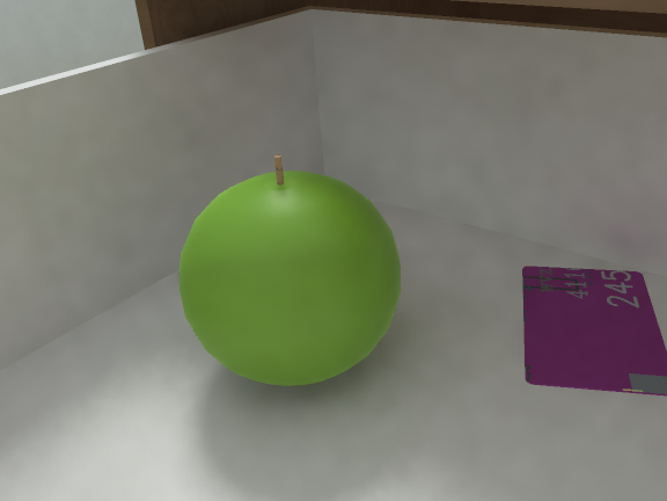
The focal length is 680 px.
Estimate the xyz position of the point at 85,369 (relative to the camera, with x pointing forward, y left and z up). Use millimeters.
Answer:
(282, 101, -48)

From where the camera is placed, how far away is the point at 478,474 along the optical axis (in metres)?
0.218

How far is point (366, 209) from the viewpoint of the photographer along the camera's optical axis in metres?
0.243

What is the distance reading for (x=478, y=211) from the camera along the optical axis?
361 millimetres

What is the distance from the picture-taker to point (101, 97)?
29.0 centimetres

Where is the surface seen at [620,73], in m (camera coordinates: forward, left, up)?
(0.286, -0.121, 0.075)

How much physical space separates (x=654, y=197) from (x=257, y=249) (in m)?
0.185

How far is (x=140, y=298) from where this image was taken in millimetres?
327

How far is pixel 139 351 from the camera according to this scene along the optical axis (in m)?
0.290

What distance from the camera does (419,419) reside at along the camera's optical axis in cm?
24.2

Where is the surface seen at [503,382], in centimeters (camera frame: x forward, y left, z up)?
(25.6, -6.4, -5.0)

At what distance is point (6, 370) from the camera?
0.936ft

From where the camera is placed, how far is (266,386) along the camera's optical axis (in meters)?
0.264

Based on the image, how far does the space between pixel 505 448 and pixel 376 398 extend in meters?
0.050

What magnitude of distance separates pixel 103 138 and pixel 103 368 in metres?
0.097
